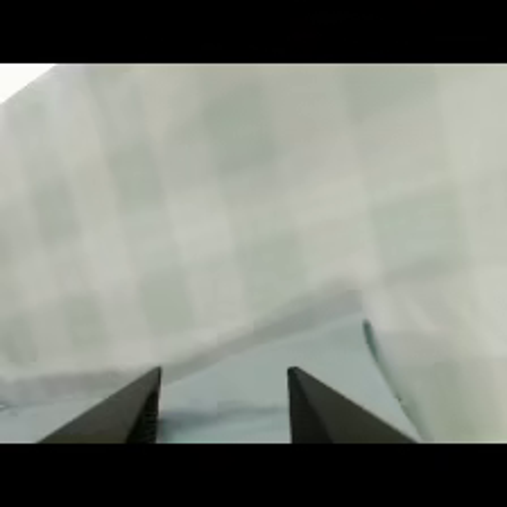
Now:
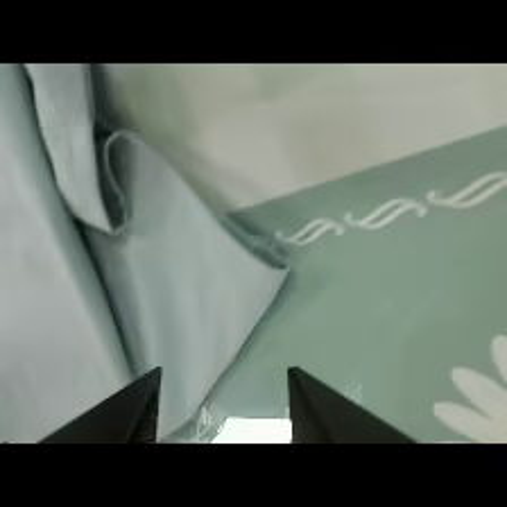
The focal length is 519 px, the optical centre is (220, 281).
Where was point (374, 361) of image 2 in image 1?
out of view
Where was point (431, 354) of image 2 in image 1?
out of view
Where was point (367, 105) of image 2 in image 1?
out of view
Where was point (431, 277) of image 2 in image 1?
out of view
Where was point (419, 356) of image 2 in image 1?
out of view
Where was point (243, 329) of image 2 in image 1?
out of view
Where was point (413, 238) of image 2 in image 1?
out of view
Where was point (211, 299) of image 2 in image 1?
out of view
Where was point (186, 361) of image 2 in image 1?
out of view
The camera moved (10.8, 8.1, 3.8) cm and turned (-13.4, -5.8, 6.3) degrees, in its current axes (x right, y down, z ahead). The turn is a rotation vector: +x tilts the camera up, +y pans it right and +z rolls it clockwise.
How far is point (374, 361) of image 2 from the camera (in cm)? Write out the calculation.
Same point in image 1: out of view, so can't triangulate
Estimated depth ≈ 24.3 cm
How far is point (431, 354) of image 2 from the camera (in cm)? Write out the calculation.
Same point in image 1: out of view, so can't triangulate
Estimated depth ≈ 22.4 cm
